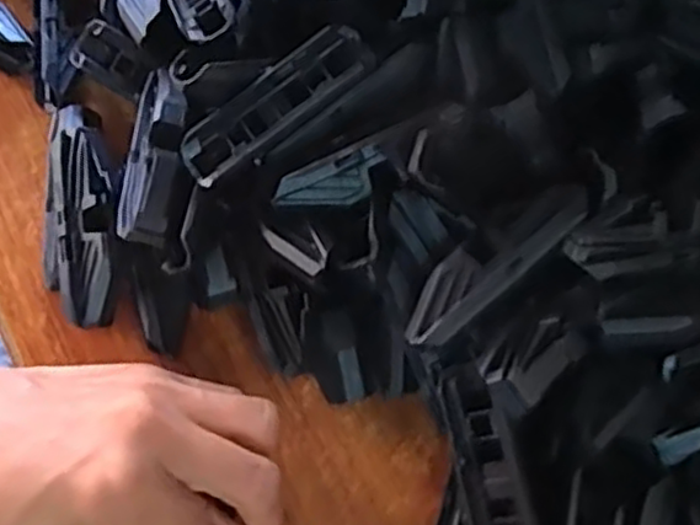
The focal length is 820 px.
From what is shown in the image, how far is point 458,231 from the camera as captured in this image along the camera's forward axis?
287 mm

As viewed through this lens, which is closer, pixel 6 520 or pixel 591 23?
pixel 6 520

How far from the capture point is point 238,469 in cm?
25.7

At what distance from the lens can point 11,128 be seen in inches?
12.60

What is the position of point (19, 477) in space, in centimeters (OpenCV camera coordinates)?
(-9.6, 6.3, 23.4)

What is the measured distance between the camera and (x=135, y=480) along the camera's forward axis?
234mm

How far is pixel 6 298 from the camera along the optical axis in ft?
0.99

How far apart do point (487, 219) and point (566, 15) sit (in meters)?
0.08

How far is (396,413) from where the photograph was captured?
0.32 m

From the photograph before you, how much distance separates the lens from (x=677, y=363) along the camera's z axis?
281mm

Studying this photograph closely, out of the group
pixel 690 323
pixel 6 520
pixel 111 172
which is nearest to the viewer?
pixel 6 520

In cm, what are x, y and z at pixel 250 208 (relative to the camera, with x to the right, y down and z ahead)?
(-3.7, -2.0, 29.9)

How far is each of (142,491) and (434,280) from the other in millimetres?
112

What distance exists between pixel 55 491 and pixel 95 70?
6.44 inches

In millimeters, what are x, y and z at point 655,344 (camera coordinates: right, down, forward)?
(95, 25, 271)

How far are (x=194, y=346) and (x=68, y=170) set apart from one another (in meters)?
0.08

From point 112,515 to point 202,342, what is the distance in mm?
86

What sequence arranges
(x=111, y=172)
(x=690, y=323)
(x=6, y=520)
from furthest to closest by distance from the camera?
(x=111, y=172)
(x=690, y=323)
(x=6, y=520)

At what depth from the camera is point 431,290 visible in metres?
0.27

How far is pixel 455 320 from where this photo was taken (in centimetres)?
26.5

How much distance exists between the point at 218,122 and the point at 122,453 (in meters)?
0.12

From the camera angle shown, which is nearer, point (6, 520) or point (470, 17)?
point (6, 520)

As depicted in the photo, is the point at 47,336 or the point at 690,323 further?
the point at 47,336
